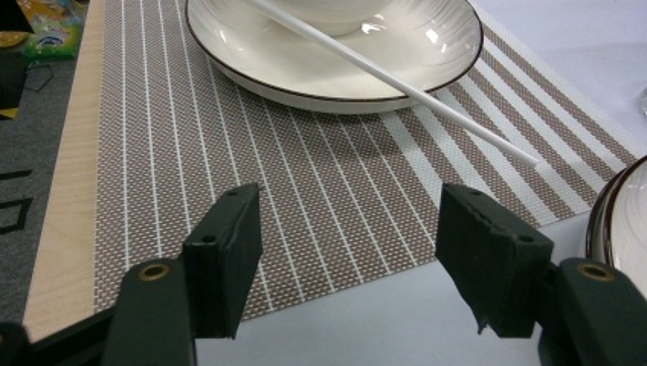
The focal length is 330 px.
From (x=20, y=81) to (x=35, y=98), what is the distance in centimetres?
9.3

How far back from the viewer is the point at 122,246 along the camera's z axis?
140 millimetres

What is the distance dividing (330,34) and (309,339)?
7.32 inches

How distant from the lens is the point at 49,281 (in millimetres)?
147

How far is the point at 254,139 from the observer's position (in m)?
0.180

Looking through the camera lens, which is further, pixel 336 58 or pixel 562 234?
pixel 336 58

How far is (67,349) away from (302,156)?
0.129 metres

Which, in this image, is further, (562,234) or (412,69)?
(412,69)

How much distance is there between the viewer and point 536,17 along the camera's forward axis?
0.950 ft

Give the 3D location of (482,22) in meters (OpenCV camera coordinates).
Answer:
(0.135, -0.136, 0.276)

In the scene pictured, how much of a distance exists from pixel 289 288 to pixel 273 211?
0.037m

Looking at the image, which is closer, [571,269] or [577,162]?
[571,269]

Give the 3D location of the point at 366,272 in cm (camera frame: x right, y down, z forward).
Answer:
(1.9, 3.8, 14.2)

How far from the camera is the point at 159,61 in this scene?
0.215 metres

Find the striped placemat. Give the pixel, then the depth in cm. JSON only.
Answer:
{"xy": [305, 199], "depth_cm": 16.0}

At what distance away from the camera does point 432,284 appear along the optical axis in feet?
0.463

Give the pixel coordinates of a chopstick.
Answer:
(394, 81)

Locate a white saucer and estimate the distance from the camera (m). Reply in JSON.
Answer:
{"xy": [305, 61], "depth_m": 0.211}

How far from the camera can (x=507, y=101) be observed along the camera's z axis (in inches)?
8.52

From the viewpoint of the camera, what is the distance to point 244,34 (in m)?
0.223
